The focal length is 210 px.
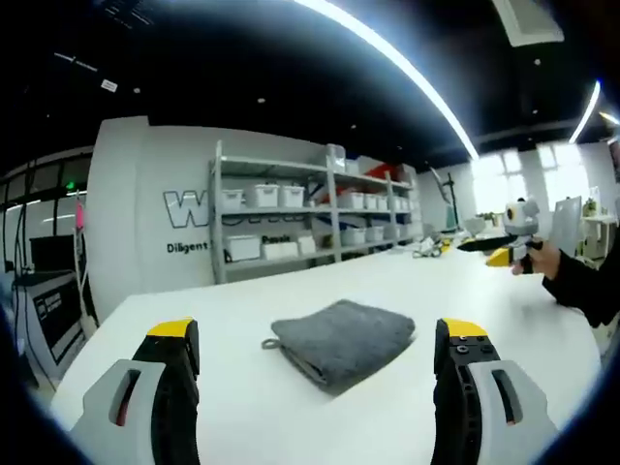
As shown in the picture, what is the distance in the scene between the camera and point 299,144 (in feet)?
10.84

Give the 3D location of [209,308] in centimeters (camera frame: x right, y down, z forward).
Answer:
(-31.1, 22.9, 52.9)

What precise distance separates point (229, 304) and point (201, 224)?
81.23 inches

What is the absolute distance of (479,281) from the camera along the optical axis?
0.47 metres

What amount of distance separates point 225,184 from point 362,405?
270.1 centimetres

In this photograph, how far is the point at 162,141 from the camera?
1.94 m

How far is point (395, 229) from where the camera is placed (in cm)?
368.5

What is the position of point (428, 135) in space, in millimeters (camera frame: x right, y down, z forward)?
(2395, -2014, 3465)

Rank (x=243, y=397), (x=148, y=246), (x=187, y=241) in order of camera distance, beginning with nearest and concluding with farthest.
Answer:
(x=243, y=397) → (x=148, y=246) → (x=187, y=241)

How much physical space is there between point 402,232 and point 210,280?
3708 millimetres

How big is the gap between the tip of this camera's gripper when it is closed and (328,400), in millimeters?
157

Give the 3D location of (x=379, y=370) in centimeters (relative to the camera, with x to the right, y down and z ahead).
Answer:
(8.9, 18.9, 22.4)

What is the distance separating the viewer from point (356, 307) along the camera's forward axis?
375 mm

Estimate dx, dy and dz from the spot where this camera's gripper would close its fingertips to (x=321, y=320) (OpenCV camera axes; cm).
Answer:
(1.6, 10.6, 21.8)

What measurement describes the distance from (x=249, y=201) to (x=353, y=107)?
2.05 metres

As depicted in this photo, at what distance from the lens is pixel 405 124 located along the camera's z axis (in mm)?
3115

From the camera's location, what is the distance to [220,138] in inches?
97.78

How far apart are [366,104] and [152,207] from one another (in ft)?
10.54

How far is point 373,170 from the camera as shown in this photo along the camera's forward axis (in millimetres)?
4331

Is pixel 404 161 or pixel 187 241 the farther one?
pixel 404 161

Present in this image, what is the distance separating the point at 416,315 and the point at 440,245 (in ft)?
2.97

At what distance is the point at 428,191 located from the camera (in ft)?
15.77

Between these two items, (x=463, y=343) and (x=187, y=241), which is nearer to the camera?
(x=463, y=343)

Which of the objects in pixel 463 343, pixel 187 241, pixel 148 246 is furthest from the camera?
pixel 187 241

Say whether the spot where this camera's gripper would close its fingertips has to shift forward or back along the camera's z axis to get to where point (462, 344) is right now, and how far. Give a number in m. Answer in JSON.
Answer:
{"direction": "back", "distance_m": 0.058}

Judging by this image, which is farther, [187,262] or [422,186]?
[422,186]

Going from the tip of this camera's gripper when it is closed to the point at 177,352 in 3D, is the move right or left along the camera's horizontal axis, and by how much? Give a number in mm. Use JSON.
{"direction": "left", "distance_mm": 65}
